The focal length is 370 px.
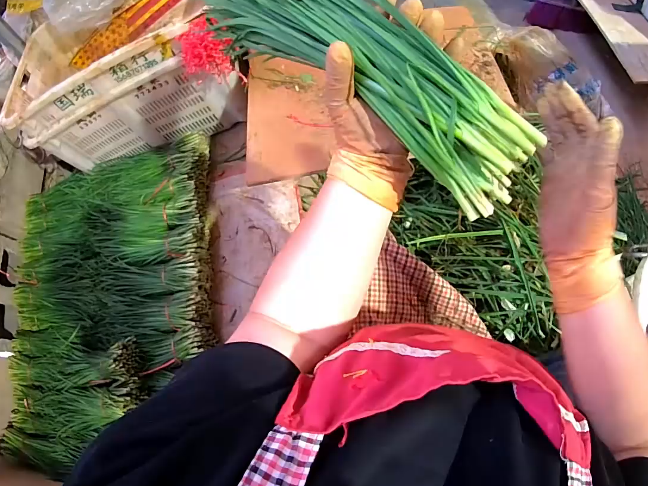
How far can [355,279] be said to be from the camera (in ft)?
0.984

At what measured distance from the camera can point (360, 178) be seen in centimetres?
29.3

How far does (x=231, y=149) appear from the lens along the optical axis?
1.041 m

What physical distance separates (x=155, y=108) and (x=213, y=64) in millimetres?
271

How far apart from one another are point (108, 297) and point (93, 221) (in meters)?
0.244

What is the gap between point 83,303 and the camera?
0.883 metres

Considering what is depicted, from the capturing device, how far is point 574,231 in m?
0.221

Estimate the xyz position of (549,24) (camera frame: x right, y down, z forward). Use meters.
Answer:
(0.772, -0.723, 0.898)

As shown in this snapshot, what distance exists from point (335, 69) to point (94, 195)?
104.5cm

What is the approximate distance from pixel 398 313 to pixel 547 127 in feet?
0.942

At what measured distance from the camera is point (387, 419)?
186 millimetres

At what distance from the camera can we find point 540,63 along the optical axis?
30.95 inches

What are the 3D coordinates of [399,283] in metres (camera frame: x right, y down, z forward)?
(0.097, 0.052, 0.461)

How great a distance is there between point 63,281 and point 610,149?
1.229 m

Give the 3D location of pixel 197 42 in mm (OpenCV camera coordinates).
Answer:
(-243, -382, 595)

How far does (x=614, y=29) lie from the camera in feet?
2.087

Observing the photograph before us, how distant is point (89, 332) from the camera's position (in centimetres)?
87.3
